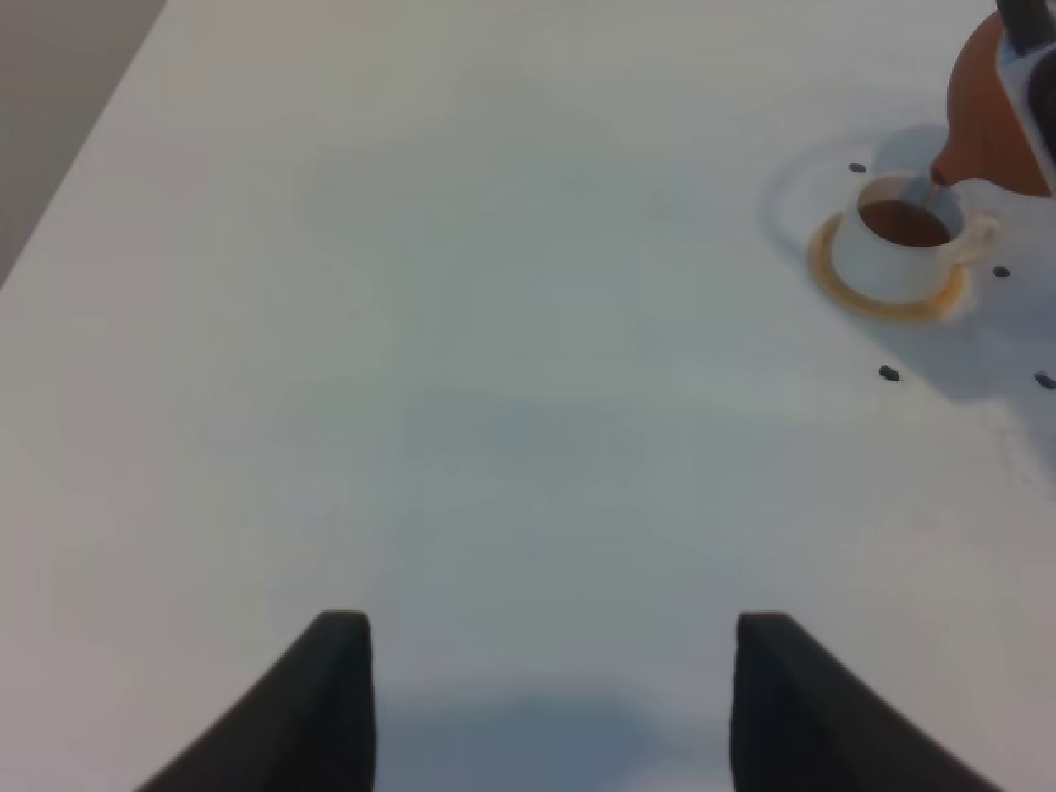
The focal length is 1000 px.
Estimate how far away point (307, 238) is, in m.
0.47
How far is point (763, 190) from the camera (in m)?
0.49
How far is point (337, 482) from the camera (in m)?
0.38
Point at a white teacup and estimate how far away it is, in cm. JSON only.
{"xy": [893, 273], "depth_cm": 43.2}
